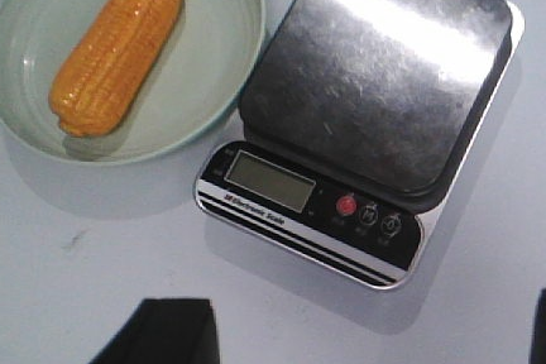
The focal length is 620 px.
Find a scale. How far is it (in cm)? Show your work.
Position in the image: (368, 92)
Endpoints: (257, 62), (465, 156)
Apparent size = √((465 - 257)² + (156 - 62)²) = 228 px
Physical size ≈ 14.2 cm
Distance = focal length × physical size / apparent size = 620 × 14.2 / 228 = 38.6 cm
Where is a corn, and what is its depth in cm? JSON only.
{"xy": [99, 82], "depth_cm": 39.5}
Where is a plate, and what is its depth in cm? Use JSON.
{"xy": [196, 77], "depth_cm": 43.2}
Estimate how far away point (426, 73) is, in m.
0.38
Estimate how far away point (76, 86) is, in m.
0.39
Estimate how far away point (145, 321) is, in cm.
10.2
